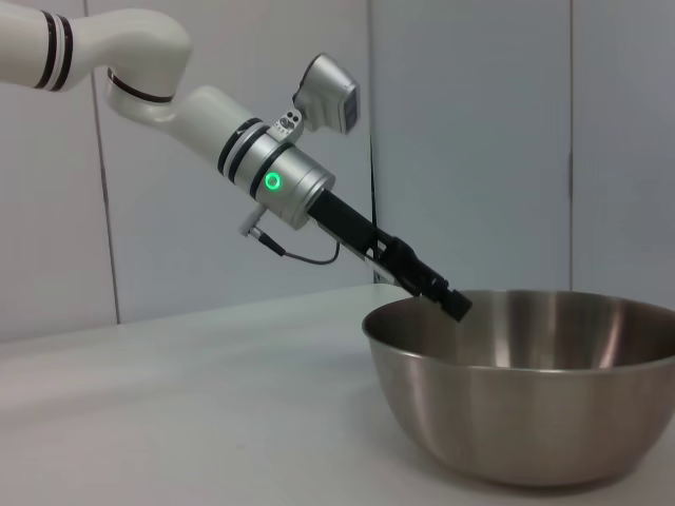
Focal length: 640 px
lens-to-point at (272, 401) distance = 568mm
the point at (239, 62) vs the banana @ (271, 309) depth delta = Not found
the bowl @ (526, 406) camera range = 364mm
